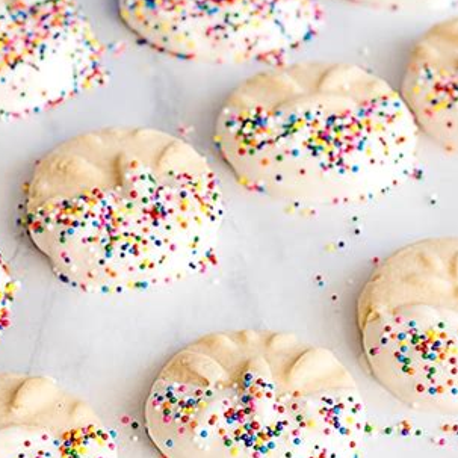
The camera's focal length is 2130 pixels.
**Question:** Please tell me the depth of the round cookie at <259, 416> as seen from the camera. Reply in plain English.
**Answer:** From the viewpoint of this photo, the round cookie at <259, 416> is 54.8 centimetres away.

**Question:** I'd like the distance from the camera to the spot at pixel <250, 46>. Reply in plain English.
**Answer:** The spot at pixel <250, 46> is at a depth of 64.0 centimetres.

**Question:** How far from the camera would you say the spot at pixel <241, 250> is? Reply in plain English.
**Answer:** The spot at pixel <241, 250> has a depth from the camera of 59.7 centimetres.

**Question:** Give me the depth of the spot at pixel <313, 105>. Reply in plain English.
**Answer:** From the viewpoint of this photo, the spot at pixel <313, 105> is 61.4 centimetres away.

